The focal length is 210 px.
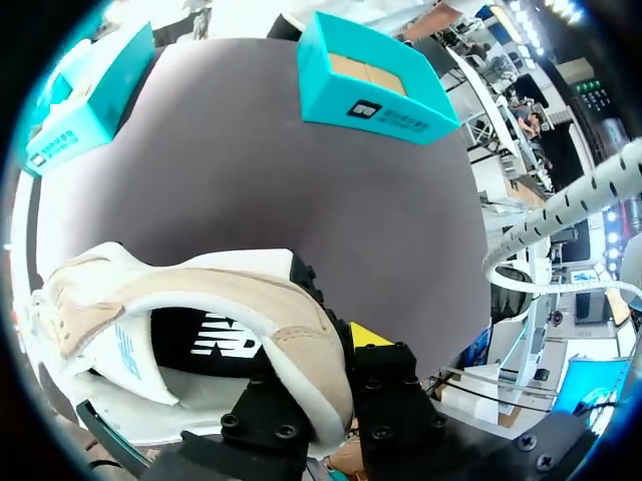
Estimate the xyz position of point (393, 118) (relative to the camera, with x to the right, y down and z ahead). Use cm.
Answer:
(12.7, -27.6, 38.4)

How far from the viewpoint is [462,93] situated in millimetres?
2635

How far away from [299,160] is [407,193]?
10.33 inches

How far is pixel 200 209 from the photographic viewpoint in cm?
27.8

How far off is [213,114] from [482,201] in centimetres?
259.2

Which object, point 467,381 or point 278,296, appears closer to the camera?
point 278,296

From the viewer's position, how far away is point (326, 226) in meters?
0.369

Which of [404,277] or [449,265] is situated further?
[449,265]

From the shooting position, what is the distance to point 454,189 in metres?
0.569

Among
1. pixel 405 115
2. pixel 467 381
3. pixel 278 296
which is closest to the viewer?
pixel 278 296

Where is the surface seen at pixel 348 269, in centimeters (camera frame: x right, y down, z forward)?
(2.5, 4.1, 38.1)

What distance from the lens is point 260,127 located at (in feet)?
1.080

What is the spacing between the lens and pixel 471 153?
72.02 inches

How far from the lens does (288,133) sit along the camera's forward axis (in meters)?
0.353

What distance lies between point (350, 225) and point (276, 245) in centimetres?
14.2

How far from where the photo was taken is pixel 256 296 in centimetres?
7.7

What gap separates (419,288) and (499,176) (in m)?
2.072

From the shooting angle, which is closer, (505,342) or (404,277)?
(404,277)

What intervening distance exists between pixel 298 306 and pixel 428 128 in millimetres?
521

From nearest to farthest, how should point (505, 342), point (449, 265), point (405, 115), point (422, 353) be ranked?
point (405, 115)
point (422, 353)
point (449, 265)
point (505, 342)

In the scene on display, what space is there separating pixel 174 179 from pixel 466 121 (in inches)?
128.84

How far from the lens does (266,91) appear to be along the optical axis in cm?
33.7

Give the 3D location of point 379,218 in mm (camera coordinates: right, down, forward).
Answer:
(91, -56, 422)
